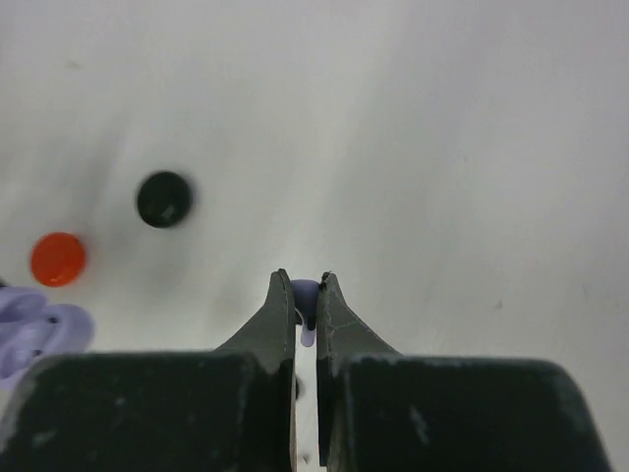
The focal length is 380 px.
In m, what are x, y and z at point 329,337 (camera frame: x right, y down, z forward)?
(0.003, 0.022, 0.085)

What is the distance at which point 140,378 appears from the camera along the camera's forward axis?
1.30 inches

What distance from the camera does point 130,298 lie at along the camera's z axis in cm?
32.6

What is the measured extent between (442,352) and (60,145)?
1.275 feet

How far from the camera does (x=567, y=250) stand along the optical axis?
256mm

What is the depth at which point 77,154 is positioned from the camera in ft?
1.185

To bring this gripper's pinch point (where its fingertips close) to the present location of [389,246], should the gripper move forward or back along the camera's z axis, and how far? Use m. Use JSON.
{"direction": "forward", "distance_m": 0.134}

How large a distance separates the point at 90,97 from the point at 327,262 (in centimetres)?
28.4

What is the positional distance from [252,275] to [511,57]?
25.7 cm

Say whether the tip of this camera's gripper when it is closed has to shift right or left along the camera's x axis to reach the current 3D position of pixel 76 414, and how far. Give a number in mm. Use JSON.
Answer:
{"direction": "left", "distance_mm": 18}

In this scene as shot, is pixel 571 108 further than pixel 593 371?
Yes

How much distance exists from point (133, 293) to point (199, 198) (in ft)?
0.326

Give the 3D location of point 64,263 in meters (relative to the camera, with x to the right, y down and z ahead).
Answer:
(-0.216, 0.022, 0.328)

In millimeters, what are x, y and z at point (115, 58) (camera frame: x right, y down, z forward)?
(-192, -173, 367)

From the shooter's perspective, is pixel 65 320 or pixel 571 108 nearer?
pixel 65 320

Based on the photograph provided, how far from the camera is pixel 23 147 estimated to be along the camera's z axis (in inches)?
14.86

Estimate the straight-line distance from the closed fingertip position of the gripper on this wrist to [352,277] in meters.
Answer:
0.141

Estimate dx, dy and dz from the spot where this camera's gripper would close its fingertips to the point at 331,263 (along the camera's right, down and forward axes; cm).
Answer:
(1.5, 0.3, 14.2)

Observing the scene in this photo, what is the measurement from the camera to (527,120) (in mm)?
274

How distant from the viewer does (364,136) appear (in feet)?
0.984

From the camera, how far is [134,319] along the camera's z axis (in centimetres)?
32.2

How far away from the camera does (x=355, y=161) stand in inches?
11.75

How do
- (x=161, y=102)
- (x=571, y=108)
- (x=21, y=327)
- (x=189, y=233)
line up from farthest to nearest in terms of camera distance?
(x=161, y=102) > (x=189, y=233) > (x=571, y=108) > (x=21, y=327)

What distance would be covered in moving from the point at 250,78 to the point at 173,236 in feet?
0.496

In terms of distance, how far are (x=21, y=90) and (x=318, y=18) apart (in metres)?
0.313

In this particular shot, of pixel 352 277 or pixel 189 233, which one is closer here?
pixel 352 277

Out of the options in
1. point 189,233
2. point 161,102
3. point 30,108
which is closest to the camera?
point 189,233
